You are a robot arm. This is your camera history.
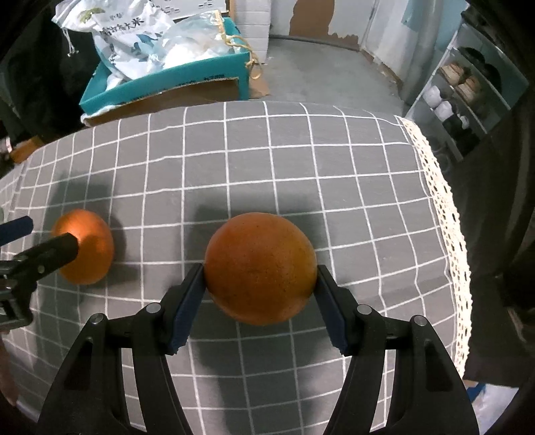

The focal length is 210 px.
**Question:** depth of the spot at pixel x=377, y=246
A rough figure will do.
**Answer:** 6 in

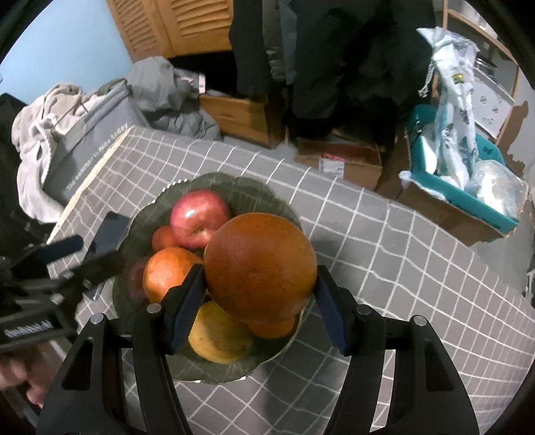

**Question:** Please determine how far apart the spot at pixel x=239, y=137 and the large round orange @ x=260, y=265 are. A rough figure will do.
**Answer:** 34 in

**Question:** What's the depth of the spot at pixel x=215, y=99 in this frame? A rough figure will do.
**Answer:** 28 in

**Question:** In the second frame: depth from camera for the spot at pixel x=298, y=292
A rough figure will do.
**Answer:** 4 in

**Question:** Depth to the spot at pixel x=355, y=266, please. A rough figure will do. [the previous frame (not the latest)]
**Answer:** 6 in

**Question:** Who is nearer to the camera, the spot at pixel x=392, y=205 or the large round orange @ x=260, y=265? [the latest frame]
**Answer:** The large round orange @ x=260, y=265

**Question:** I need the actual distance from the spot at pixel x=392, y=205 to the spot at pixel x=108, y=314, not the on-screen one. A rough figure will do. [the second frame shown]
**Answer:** 17 in

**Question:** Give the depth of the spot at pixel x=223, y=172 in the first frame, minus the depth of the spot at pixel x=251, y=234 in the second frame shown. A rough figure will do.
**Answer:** 3 in

